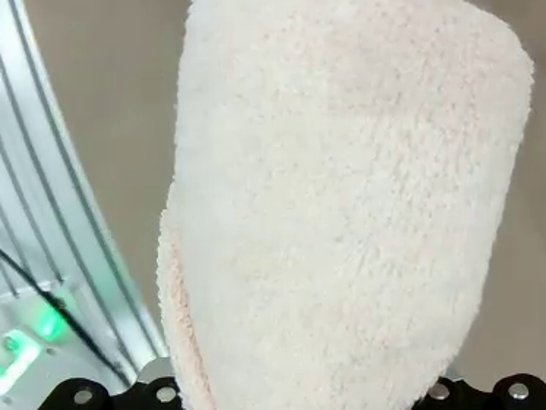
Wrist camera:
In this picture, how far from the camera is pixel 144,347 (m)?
It's about 0.496 meters away.
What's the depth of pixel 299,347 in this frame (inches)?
Maybe 3.6 inches.
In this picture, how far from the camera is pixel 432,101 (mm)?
I'd say 82 millimeters.
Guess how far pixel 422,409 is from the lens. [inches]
4.0 inches or so.
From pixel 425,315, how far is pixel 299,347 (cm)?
Somewhere around 2.4 centimeters.
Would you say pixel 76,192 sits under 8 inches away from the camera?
No.
